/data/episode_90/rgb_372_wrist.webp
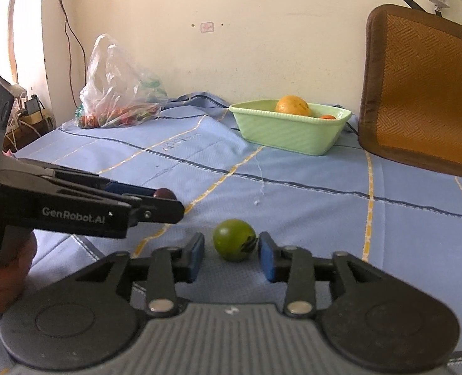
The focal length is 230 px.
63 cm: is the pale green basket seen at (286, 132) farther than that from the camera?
Nope.

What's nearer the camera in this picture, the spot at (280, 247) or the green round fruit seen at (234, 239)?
spot at (280, 247)

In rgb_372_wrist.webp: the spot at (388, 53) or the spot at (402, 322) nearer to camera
spot at (402, 322)

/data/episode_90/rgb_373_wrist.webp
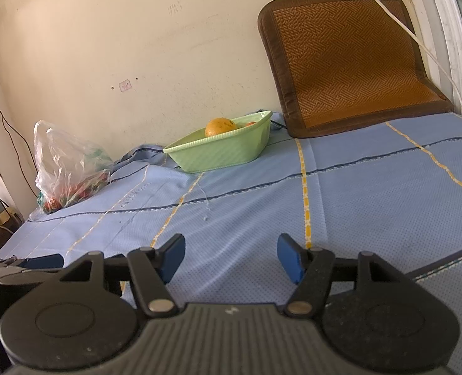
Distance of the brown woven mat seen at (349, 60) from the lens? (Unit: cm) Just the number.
39.6

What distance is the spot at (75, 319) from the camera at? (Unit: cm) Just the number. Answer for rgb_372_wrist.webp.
4.4

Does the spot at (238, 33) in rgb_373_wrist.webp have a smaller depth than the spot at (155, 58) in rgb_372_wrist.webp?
Yep.

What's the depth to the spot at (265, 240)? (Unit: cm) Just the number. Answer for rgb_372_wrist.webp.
12.1

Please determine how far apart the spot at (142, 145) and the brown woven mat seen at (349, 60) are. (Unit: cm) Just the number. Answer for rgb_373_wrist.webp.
53.9

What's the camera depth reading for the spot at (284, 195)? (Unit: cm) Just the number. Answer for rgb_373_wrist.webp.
23.8

